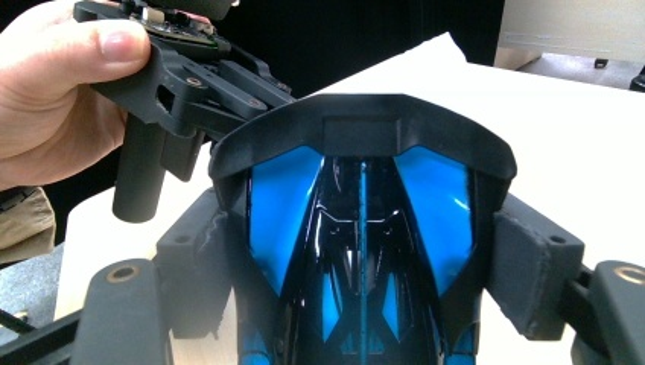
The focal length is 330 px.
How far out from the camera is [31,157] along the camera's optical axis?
0.155m

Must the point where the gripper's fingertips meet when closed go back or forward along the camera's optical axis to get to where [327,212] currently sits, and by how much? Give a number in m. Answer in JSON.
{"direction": "back", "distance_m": 0.037}

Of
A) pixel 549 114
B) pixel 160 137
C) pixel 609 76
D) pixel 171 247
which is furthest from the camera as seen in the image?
pixel 609 76

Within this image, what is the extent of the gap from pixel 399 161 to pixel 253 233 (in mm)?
37

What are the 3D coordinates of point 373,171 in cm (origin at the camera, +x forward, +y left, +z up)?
(7.3, -1.1, 0.2)

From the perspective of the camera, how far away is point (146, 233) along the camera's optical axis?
358mm

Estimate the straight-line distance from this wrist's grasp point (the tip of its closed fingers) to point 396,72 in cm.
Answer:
49.2

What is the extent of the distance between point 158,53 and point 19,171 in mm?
103

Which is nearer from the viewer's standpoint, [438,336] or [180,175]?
[438,336]

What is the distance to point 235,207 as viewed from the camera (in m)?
0.076

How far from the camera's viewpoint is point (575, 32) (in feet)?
4.206

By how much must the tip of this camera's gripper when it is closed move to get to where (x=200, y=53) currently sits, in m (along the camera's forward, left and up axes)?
(0.038, 0.065, 0.065)

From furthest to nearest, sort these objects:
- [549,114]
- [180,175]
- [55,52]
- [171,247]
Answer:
[549,114]
[180,175]
[55,52]
[171,247]

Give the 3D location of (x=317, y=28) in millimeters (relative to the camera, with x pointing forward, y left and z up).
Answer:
(974, 14, 454)

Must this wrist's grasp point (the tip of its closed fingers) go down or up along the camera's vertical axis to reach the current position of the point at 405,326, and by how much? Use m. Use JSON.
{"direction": "down", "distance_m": 0.027}

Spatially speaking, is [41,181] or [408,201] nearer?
[408,201]

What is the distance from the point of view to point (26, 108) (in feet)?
0.428

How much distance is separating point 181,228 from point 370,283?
4.4 centimetres

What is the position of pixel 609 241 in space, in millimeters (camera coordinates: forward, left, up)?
(226, -198, -41)

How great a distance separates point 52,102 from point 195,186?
28.8cm

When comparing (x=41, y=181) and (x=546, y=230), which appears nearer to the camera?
(x=546, y=230)

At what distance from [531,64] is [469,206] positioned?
7.064 ft

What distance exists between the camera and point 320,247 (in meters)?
0.076

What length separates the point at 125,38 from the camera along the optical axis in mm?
112

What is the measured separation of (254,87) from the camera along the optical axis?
15.4cm

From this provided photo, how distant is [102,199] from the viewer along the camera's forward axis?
0.441m

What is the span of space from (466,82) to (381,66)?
173 mm
